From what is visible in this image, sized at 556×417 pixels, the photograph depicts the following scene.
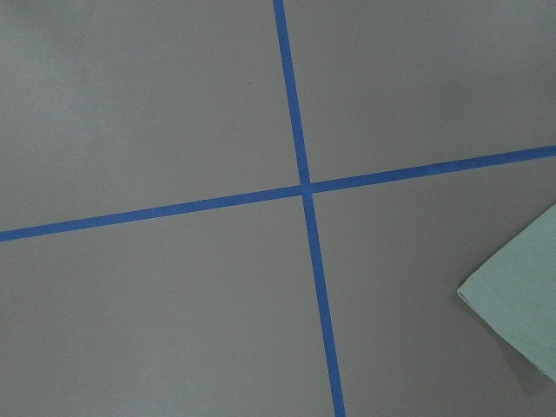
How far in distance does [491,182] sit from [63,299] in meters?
0.430

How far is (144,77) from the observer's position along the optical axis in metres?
0.409

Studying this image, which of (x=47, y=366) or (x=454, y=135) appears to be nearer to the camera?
(x=454, y=135)

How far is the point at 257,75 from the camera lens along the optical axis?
0.398 m

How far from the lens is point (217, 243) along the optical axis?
0.394 m

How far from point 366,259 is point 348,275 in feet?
0.074

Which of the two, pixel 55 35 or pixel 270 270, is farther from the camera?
pixel 55 35

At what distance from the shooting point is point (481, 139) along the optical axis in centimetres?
37.6

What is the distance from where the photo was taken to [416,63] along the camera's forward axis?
384 millimetres

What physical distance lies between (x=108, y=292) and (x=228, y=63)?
0.844ft

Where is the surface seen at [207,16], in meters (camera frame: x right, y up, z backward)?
(-0.072, 0.195, -0.406)

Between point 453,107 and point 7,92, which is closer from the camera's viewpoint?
point 453,107

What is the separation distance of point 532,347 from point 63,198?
1.536 feet

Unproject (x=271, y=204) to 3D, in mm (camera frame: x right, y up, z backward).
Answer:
(-7, 6, -391)

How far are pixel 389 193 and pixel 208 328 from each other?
0.710ft

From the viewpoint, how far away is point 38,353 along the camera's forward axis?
1.334 feet

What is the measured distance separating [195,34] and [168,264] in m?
0.232

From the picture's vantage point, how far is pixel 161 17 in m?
0.410

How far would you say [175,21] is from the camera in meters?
0.409

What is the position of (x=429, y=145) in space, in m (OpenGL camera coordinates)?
(0.142, 0.062, -0.380)

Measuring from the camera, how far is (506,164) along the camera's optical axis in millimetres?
373
